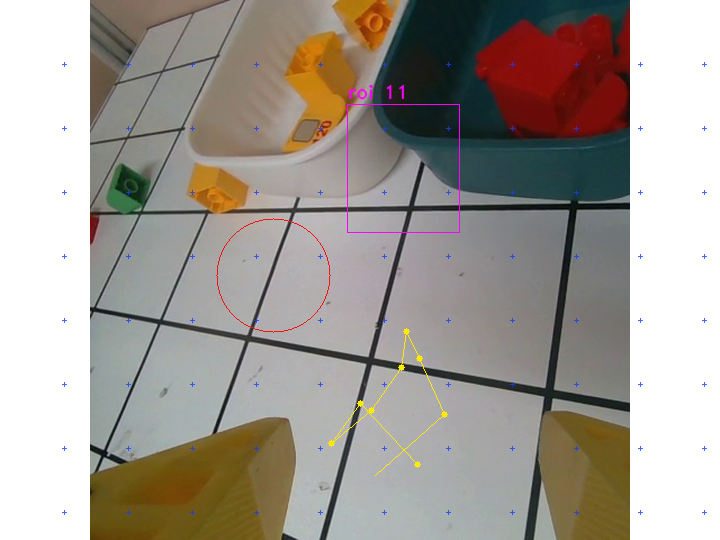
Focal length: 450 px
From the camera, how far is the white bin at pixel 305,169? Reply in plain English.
It's roughly 26.9 centimetres from the lens.
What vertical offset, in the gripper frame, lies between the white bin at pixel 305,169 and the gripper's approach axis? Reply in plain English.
I'd say 0.9 centimetres up.
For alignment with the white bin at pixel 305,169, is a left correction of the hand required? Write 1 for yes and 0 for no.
1
